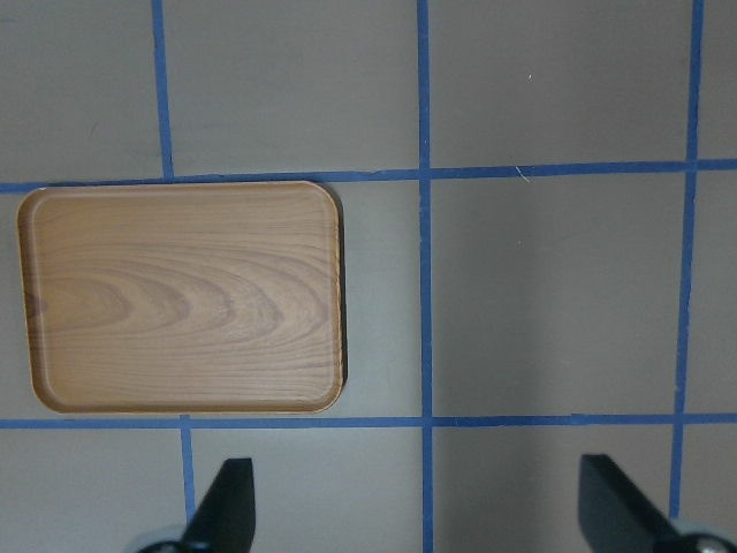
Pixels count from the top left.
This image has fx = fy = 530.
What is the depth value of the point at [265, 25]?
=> 486 mm.
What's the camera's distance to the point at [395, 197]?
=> 499 mm.
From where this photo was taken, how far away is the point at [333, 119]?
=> 493 mm.
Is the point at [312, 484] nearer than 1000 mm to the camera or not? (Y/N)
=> Y.
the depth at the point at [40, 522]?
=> 551 mm.
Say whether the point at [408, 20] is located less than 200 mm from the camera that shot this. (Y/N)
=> N.
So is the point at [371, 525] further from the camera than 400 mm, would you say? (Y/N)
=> Y.
